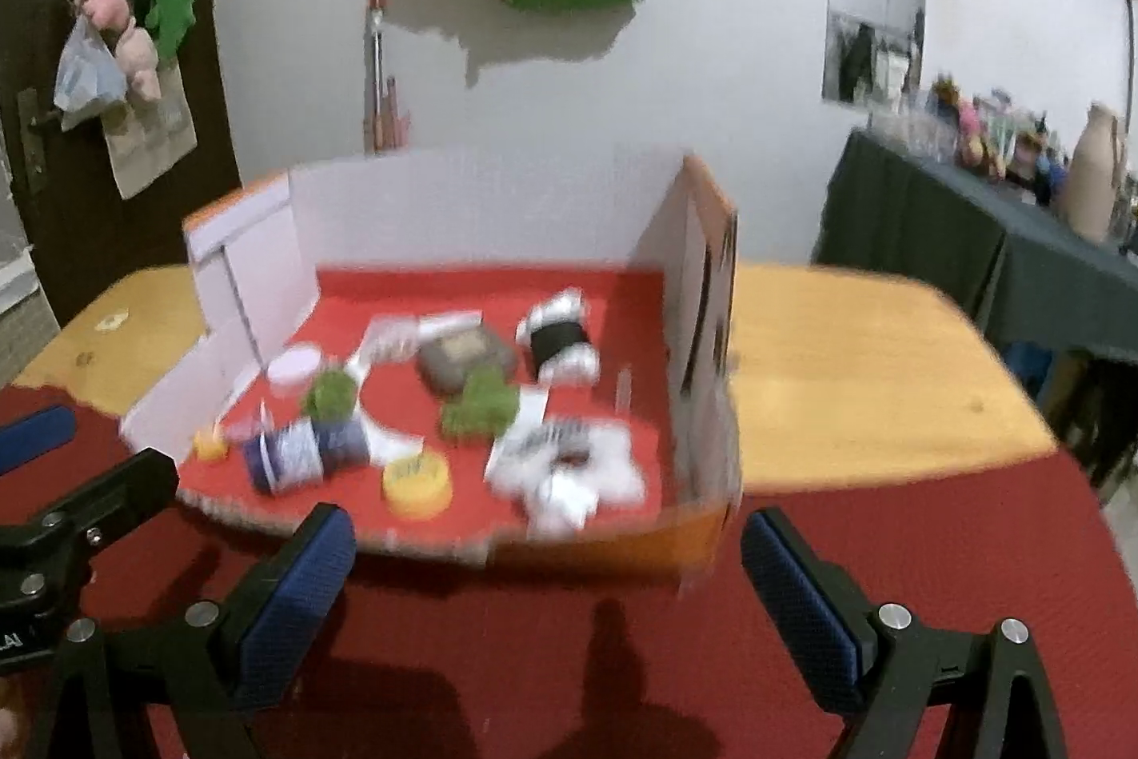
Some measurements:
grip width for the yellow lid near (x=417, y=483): 0.026 meters
